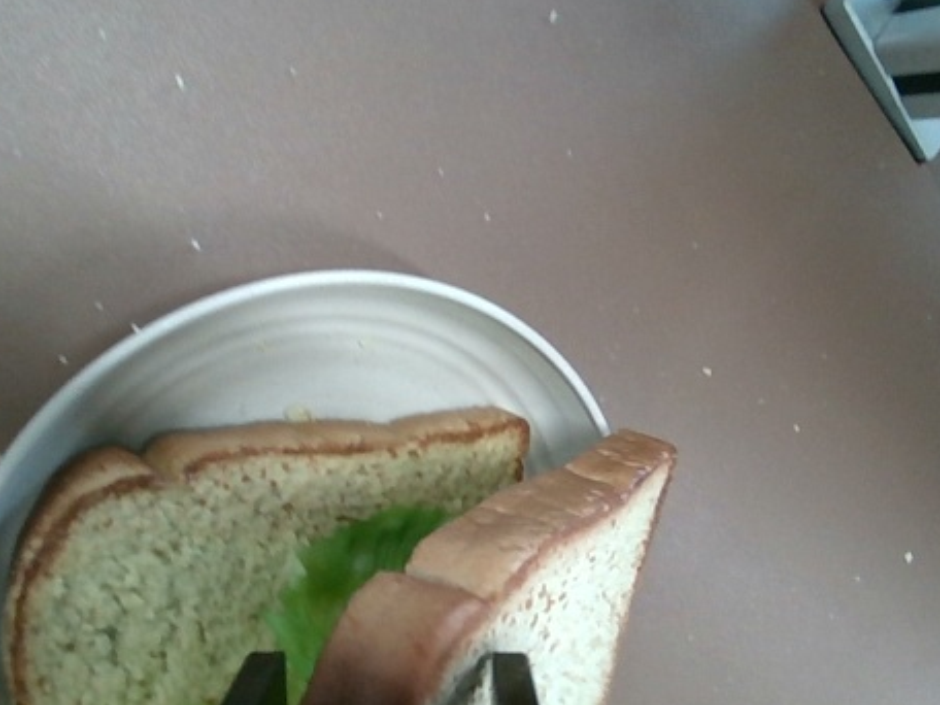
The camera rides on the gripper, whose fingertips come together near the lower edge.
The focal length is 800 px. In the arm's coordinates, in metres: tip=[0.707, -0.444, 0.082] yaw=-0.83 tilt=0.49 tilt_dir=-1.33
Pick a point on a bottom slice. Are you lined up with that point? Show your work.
Bottom slice: pixel (155, 549)
Spot straight below the gripper: (387, 696)
Offset right in the image ≈ -0.037 m
Offset up in the image ≈ 0.012 m
Image right, in the arm's axes = (cos(yaw), sin(yaw)) = (cos(-0.83), sin(-0.83)) = (0.675, -0.738)
Image up, in the arm's axes = (-sin(yaw), cos(yaw)) = (0.738, 0.675)
Move = offset right × image right + offset up × image up = -0.037 × (0.675, -0.738) + 0.012 × (0.738, 0.675) = (-0.016, 0.035) m
New position = tip + move = (0.707, -0.444) + (-0.016, 0.035) = (0.691, -0.409) m
Length of the move = √((-0.016)² + 0.035²) = 0.038 m
Lined up (within 0.02 m)? 0.038 ≥ 0.02, so no
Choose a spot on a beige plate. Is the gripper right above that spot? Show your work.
Beige plate: pixel (285, 293)
Spot straight below the gripper: (387, 696)
Offset right in the image ≈ 0.002 m
Offset up in the image ≈ 0.073 m
Image right, in the arm's axes = (cos(yaw), sin(yaw)) = (cos(-0.83), sin(-0.83)) = (0.675, -0.738)
Image up, in the arm's axes = (-sin(yaw), cos(yaw)) = (0.738, 0.675)
Move = offset right × image right + offset up × image up = 0.002 × (0.675, -0.738) + 0.073 × (0.738, 0.675) = (0.055, 0.048) m
New position = tip + move = (0.707, -0.444) + (0.055, 0.048) = (0.762, -0.396) m
Length of the move = √(0.055² + 0.048²) = 0.073 m
Lined up (within 0.02 m)? 0.073 ≥ 0.02, so no
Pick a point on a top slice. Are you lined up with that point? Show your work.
Top slice: pixel (524, 569)
Spot straight below the gripper: (387, 696)
Offset right in the image ≈ 0.025 m
Offset up in the image ≈ 0.030 m
Image right, in the arm's axes = (cos(yaw), sin(yaw)) = (cos(-0.83), sin(-0.83)) = (0.675, -0.738)
Image up, in the arm's axes = (-sin(yaw), cos(yaw)) = (0.738, 0.675)
Move = offset right × image right + offset up × image up = 0.025 × (0.675, -0.738) + 0.030 × (0.738, 0.675) = (0.039, 0.002) m
New position = tip + move = (0.707, -0.444) + (0.039, 0.002) = (0.746, -0.442) m
Length of the move = √(0.039² + 0.002²) = 0.039 m
Lined up (within 0.02 m)? 0.039 ≥ 0.02, so no
